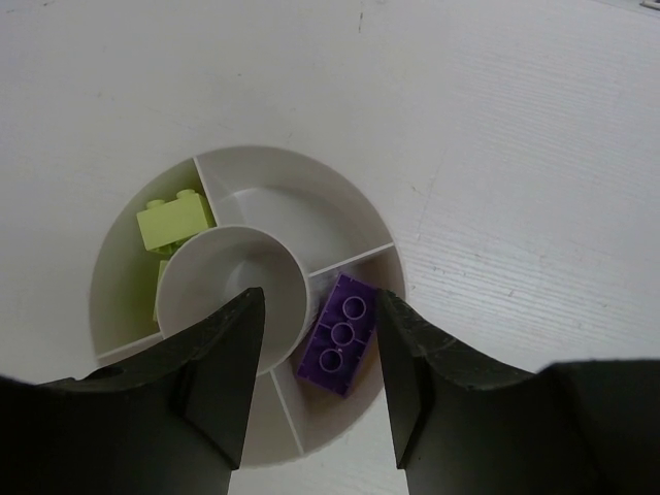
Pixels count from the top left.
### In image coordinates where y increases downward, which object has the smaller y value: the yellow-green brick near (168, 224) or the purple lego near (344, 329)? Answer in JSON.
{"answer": "the yellow-green brick"}

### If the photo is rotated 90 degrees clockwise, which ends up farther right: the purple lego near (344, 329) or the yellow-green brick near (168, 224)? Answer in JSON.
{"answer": "the yellow-green brick"}

